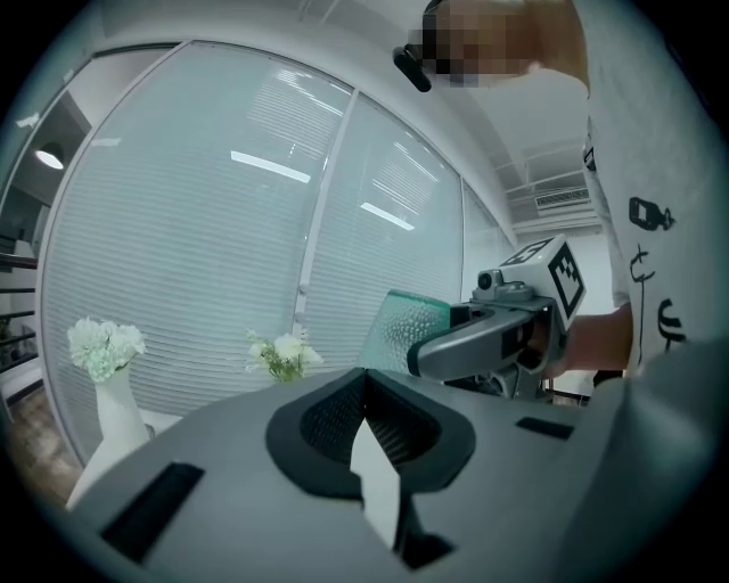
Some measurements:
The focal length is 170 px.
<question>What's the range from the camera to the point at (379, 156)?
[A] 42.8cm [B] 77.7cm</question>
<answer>[B] 77.7cm</answer>
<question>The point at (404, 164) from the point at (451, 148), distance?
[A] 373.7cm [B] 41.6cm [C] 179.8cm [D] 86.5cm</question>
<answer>[D] 86.5cm</answer>
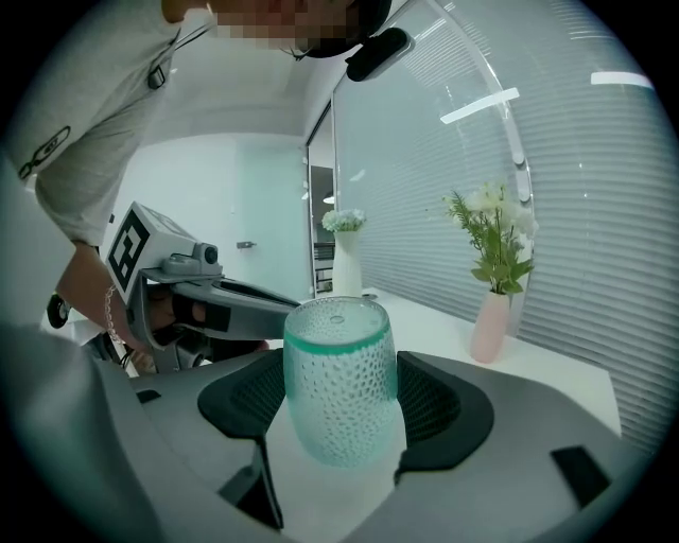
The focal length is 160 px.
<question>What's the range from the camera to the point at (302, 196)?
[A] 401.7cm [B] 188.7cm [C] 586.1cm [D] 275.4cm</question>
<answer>[B] 188.7cm</answer>
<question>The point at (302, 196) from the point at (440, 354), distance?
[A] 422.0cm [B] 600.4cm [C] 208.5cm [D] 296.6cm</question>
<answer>[C] 208.5cm</answer>
